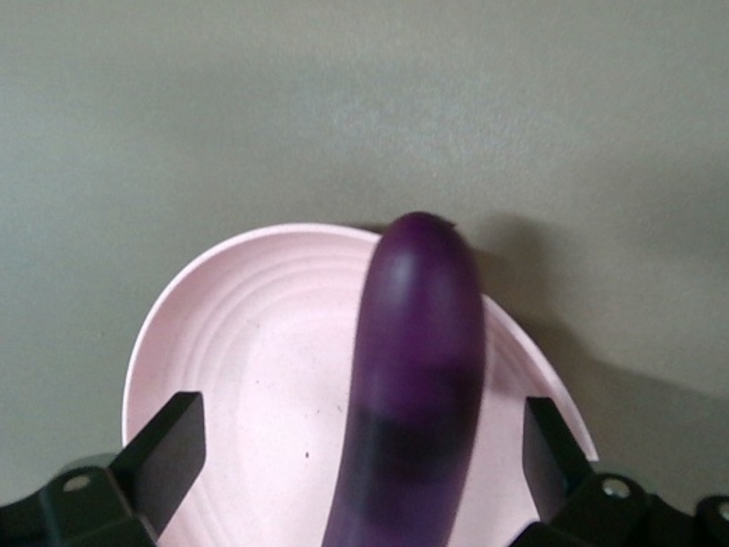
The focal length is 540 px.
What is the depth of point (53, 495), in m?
0.101
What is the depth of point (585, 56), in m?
0.173
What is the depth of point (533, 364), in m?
0.162
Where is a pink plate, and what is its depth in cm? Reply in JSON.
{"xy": [256, 358], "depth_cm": 22.4}
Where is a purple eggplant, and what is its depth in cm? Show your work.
Position in the image: (416, 371)
Endpoints: (352, 379), (482, 399)
Size in the image = sqrt((482 - 352)^2 + (399 - 379)^2) = 132 px
True size ≈ 3.7 cm
Distance from the camera = focal length * true size / size in the image = 540 * 3.7 / 132 = 15.1 cm
